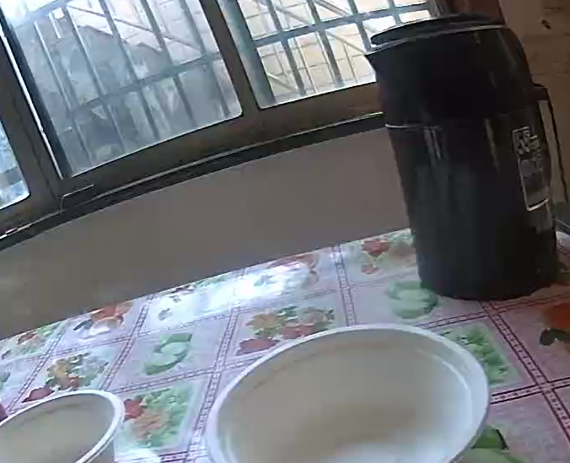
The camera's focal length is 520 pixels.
1. Give the 3D distance separating the surface at [20, 179] and the surface at [67, 27].
[a] 0.81 m
[b] 0.50 m
b
2. Give the 3D distance separating the surface at [529, 375] and the surface at [42, 393].
[a] 0.47 m
[b] 0.23 m
[c] 0.97 m
a
3. Give the 3D distance separating the surface at [169, 61] and the surface at [126, 167].
[a] 0.35 m
[b] 0.70 m
a
4. Depth reading at the surface at [20, 179]?
[a] 5.34 m
[b] 1.43 m
[c] 2.77 m
b
5. What's the range from the camera to the surface at [67, 27]?
[a] 2.57 m
[b] 4.68 m
[c] 1.41 m
c
6. Compute the depth of the surface at [42, 393] in camera coordinates.
[a] 1.10 m
[b] 0.33 m
[c] 0.49 m
[d] 0.74 m
c
7. Work out whether the surface at [169, 61] or the surface at [529, 375] is the more distant one.
[a] the surface at [529, 375]
[b] the surface at [169, 61]
b
